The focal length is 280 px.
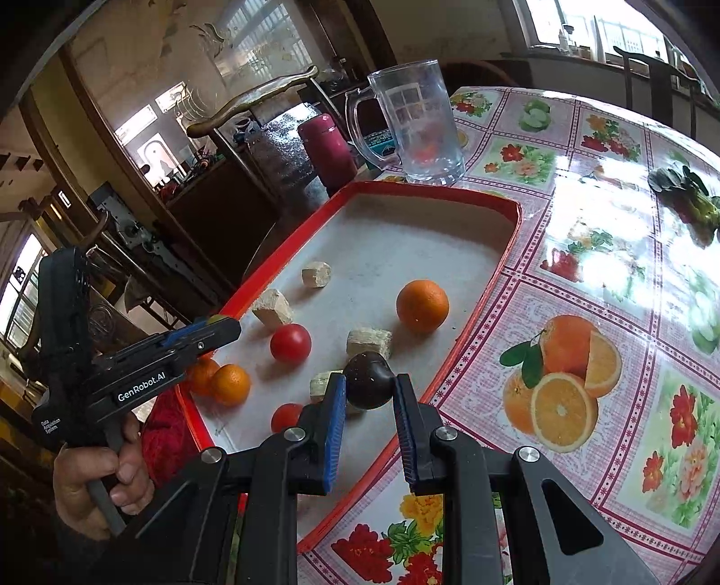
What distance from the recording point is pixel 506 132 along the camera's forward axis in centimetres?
30.1

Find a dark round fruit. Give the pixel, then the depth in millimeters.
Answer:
[366,380], 123 millimeters

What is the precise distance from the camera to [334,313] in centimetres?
23.0

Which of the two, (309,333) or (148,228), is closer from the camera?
(309,333)

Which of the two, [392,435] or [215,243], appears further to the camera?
[215,243]

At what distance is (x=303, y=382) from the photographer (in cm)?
20.0

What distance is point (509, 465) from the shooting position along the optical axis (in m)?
0.06

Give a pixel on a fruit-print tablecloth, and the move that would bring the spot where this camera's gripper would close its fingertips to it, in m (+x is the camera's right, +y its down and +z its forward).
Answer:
(585, 252), offset (0.181, -0.085, 0.046)

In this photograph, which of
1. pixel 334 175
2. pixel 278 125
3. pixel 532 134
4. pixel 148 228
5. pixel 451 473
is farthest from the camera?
pixel 148 228

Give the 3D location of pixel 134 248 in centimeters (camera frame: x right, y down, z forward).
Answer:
(-93.3, -24.5, 79.7)

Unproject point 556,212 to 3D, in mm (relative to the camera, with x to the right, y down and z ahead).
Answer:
(184, -95, 211)

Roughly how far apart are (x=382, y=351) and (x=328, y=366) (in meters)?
0.05

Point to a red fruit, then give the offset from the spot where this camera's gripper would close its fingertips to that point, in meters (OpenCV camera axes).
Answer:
[290,344], offset (-0.057, -0.012, 0.066)

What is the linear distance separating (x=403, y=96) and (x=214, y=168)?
952mm

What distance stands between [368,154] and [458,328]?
23.1cm

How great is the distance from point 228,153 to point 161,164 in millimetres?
4693

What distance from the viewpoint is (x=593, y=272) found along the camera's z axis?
163 mm

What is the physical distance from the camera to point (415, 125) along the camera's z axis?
9.88 inches

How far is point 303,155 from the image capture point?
0.63 m

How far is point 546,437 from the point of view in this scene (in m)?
0.12
